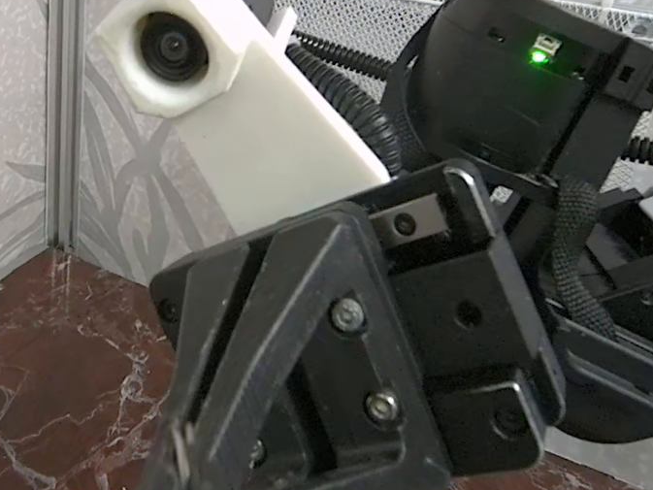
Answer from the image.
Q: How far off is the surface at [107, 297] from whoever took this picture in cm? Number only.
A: 74.3
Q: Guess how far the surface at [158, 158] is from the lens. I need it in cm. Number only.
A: 78.4
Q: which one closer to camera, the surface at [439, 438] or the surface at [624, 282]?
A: surface at [439, 438]
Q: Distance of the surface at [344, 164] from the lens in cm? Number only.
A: 18.0
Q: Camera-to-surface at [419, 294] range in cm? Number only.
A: 18.1
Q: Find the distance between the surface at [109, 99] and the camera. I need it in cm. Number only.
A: 77.3
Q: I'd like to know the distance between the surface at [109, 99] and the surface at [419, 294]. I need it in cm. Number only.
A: 68.5
